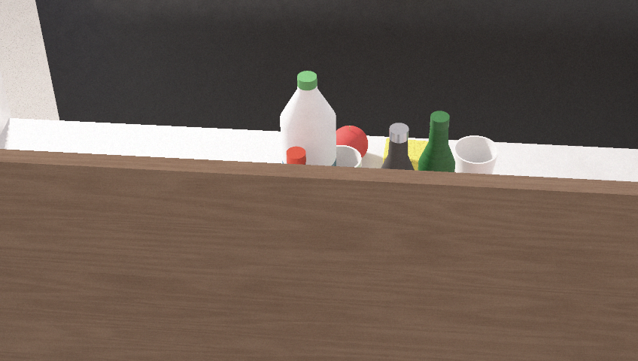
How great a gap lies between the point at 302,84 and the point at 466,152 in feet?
1.308

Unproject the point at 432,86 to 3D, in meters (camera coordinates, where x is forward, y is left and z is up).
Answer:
(2.387, -0.240, 0.199)

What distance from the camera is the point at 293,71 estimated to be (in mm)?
2397

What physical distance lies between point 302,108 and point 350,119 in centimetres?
73.6

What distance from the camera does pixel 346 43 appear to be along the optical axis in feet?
7.678

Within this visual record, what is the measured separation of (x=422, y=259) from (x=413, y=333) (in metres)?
0.112

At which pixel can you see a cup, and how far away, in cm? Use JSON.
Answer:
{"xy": [475, 155], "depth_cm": 199.0}

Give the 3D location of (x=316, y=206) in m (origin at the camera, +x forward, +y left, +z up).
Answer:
(1.123, 0.003, -0.026)

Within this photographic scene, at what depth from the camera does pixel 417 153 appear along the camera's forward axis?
2.015m

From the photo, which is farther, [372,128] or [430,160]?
[372,128]

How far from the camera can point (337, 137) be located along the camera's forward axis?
79.79 inches

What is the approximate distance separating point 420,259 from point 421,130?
1329 mm

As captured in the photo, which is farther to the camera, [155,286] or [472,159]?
[472,159]

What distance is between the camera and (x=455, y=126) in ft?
8.040

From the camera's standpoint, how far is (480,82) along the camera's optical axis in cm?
236.9

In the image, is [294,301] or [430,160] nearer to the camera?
[294,301]

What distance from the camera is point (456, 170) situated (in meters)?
1.962

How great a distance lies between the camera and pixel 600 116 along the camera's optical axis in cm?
239.7
